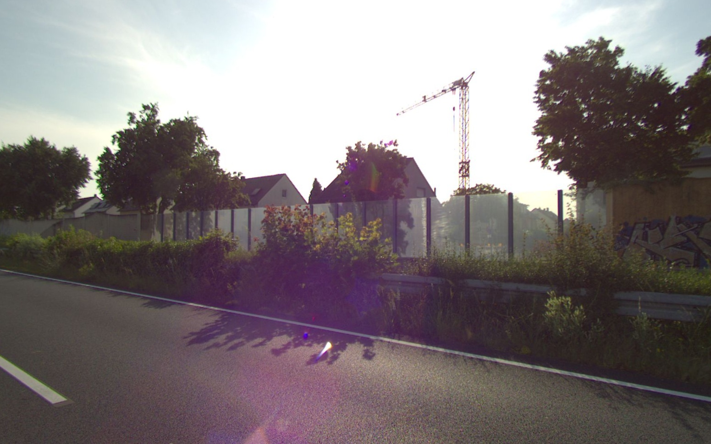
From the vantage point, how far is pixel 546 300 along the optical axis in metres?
6.24

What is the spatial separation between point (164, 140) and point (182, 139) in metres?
1.66

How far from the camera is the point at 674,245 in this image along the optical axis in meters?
15.7

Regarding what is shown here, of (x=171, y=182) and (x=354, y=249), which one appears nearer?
(x=354, y=249)

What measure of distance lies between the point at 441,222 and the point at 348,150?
27236mm

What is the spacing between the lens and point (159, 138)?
1759 inches

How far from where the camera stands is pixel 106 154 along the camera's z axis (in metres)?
46.5

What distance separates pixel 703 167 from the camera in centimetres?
3218

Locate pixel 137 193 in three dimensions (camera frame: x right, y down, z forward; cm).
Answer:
(-2248, -283, 4593)

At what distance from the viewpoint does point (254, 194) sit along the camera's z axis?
211 feet

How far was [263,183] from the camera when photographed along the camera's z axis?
66.9m

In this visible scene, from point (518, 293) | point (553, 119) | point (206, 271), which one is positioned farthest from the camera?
point (553, 119)

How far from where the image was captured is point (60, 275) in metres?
15.1

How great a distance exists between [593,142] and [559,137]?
6.52 ft

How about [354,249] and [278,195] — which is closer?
[354,249]

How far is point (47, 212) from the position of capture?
222 feet

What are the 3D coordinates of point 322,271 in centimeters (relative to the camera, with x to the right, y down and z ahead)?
(-63, 91, 851)

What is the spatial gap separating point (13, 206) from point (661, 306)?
3651 inches

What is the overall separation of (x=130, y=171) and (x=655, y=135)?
40287 mm

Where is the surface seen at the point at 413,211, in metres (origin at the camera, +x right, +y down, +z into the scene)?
(7.10, -1.25, 57.21)

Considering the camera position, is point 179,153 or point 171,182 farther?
point 179,153

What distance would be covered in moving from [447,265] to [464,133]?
4689 cm

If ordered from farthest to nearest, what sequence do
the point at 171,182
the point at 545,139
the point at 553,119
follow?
1. the point at 171,182
2. the point at 545,139
3. the point at 553,119
